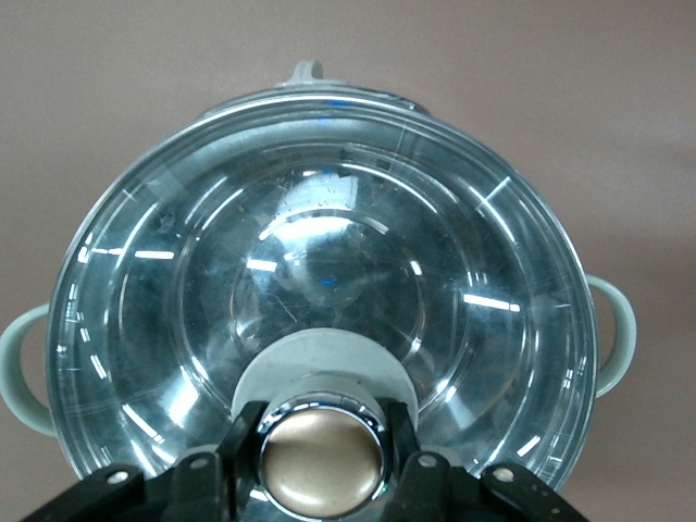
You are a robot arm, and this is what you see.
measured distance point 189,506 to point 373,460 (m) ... 0.064
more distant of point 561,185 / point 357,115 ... point 561,185
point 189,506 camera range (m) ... 0.091
